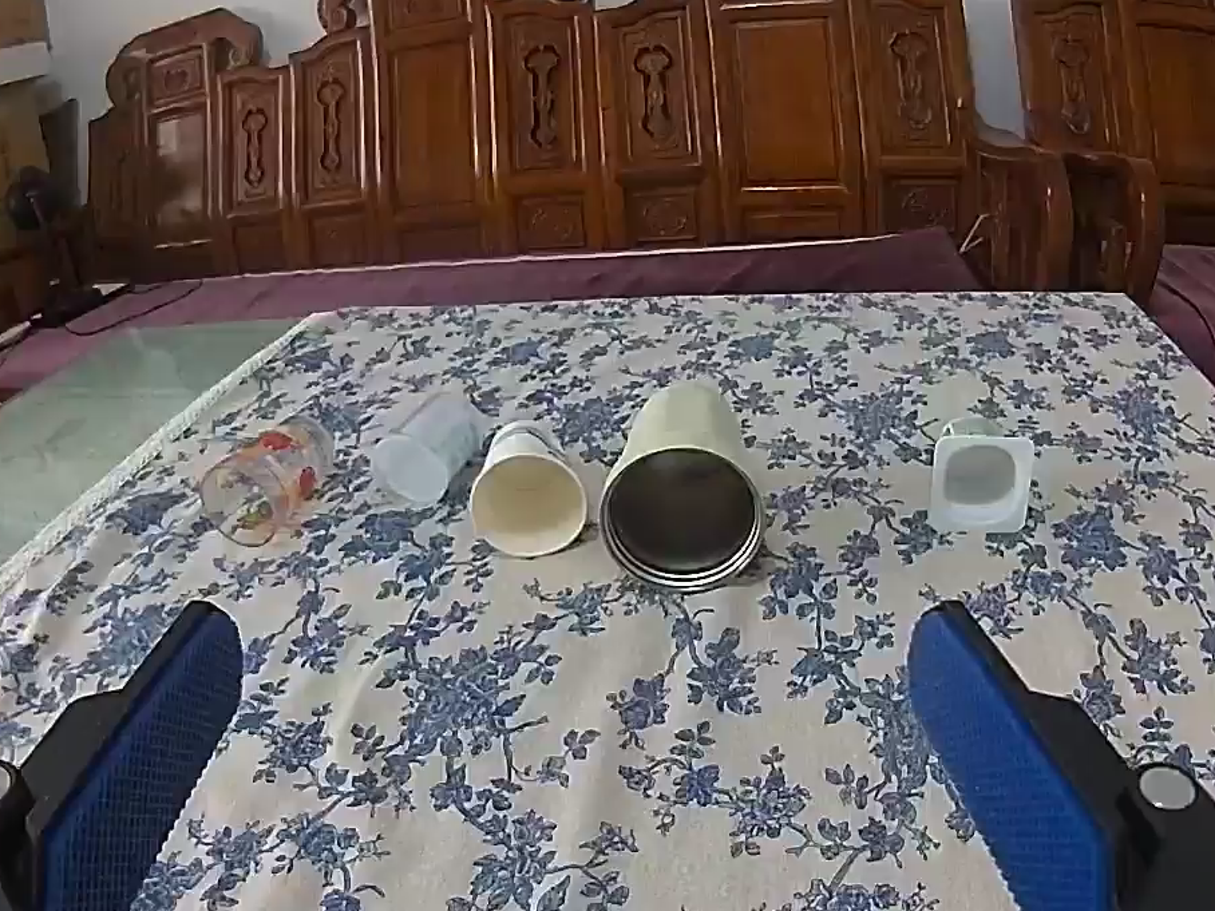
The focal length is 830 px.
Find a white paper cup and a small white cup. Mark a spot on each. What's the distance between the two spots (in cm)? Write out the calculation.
White paper cup: pixel (530, 498), depth: about 50.6 cm
Small white cup: pixel (434, 431), depth: about 60.0 cm
Offset in the image plane: about 8.4 cm
Depth offset = 60.0 - 50.6 = 9.4 cm
Distance = sqrt(offset in the image plane^2 + depth offset^2) = sqrt(8.4^2 + 9.4^2) = 12.6 cm
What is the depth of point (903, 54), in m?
1.340
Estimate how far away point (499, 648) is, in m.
0.436
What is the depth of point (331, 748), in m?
0.373
